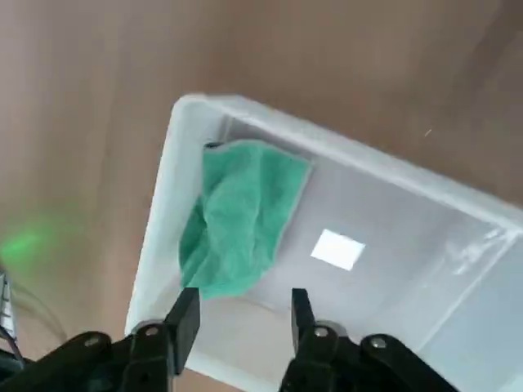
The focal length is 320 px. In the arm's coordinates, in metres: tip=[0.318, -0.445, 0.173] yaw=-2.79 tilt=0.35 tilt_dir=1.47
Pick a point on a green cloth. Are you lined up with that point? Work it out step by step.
Green cloth: pixel (255, 181)
Spot straight below the gripper: (283, 181)
Offset right in the image: about -0.024 m
Offset up in the image: about 0.005 m
Image right, in the arm's axes = (cos(yaw), sin(yaw)) = (cos(-2.79), sin(-2.79)) = (-0.939, -0.344)
Image up, in the arm's axes = (-sin(yaw), cos(yaw)) = (0.344, -0.939)
Move = offset right * image right + offset up * image up = -0.024 * (-0.939, -0.344) + 0.005 * (0.344, -0.939) = (0.024, 0.004) m
Goal = tip + move = (0.318, -0.445) + (0.024, 0.004) = (0.342, -0.441) m
Distance to move = sqrt(0.024^2 + 0.004^2) = 0.024 m
Lined up (within 0.02 m)? 0.024 >= 0.02, so no
